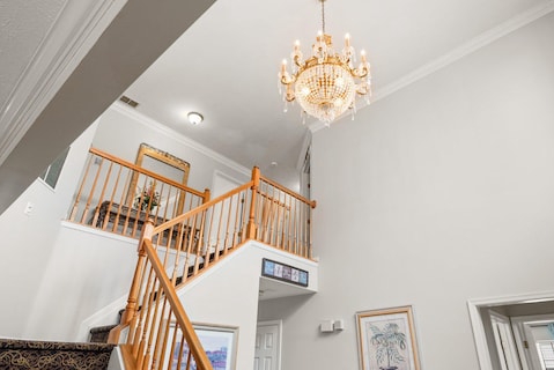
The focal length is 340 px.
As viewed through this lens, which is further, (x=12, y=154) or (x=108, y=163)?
(x=108, y=163)

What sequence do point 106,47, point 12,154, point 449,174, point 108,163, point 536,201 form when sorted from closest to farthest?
1. point 106,47
2. point 12,154
3. point 536,201
4. point 449,174
5. point 108,163

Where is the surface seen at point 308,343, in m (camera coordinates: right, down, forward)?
(0.42, 2.04, 4.34)

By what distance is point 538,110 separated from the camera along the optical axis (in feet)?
11.1

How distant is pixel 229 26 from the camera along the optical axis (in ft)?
14.3

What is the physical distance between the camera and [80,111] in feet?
5.08

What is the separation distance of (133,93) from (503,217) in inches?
208

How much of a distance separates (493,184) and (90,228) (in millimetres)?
4530

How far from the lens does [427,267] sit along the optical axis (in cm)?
363

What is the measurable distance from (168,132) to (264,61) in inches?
93.0

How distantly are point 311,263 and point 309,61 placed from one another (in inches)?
103

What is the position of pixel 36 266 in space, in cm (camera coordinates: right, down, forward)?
(-230, 79, 352)

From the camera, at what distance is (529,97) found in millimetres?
3518

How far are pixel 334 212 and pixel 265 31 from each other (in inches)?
101

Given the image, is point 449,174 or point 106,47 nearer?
point 106,47

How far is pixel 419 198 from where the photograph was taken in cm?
400

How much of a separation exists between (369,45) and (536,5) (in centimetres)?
191

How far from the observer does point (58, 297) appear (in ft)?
12.4

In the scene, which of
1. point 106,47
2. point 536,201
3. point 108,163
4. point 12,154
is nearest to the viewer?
point 106,47

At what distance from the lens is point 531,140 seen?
334cm

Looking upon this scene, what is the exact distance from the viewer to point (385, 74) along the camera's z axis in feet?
15.9

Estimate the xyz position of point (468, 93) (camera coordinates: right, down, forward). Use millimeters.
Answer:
(2376, -1133, 4071)
